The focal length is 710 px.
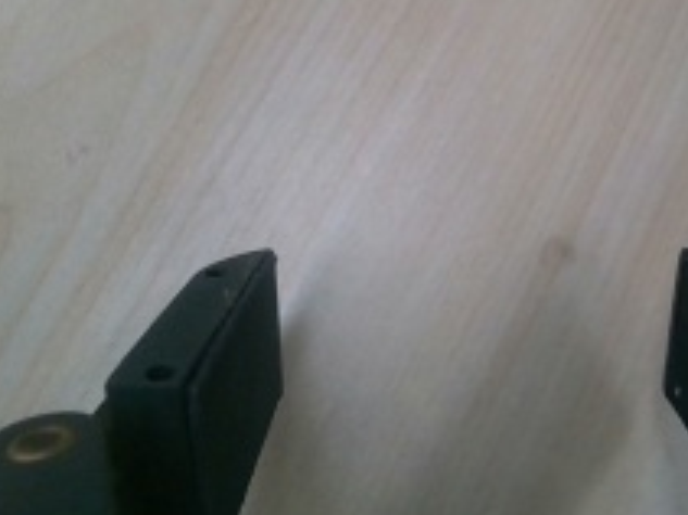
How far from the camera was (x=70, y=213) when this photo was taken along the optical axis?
0.124 m

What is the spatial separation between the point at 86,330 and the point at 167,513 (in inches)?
2.12

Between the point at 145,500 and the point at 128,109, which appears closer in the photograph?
the point at 145,500

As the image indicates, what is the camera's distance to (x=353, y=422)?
0.110 m

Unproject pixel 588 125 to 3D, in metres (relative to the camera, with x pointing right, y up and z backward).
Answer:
(0.045, 0.024, -0.126)

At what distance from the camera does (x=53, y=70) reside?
0.133m

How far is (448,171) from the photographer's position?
124 millimetres

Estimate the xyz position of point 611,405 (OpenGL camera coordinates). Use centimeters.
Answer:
(4.3, -2.4, -11.0)

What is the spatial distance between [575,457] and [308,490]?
1.63 inches

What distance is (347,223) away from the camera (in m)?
0.121

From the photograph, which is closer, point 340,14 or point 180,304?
point 180,304

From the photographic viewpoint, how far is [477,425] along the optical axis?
109mm

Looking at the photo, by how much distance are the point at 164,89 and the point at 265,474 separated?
0.230 ft

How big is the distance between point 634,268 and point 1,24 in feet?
0.403

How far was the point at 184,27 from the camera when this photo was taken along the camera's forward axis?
0.445 ft

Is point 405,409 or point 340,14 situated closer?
point 405,409

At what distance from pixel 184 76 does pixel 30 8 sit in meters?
0.033

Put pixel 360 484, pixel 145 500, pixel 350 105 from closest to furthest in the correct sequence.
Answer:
pixel 145 500 → pixel 360 484 → pixel 350 105

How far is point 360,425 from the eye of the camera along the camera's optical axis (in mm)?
110

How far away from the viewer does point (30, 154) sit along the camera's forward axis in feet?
0.419

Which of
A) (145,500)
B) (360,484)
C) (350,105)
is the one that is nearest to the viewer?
(145,500)

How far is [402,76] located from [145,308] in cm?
6.1

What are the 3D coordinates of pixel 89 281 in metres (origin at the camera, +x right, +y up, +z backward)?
(-0.041, -0.004, -0.120)
